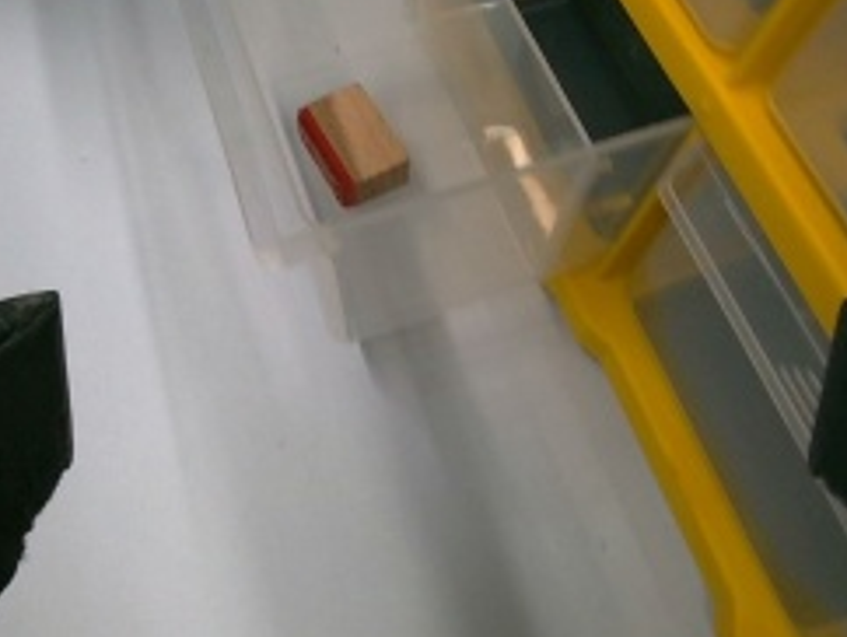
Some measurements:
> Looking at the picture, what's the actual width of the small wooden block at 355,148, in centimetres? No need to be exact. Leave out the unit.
3
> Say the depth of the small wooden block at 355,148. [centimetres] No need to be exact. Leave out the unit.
25
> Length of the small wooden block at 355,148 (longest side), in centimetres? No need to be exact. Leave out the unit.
4
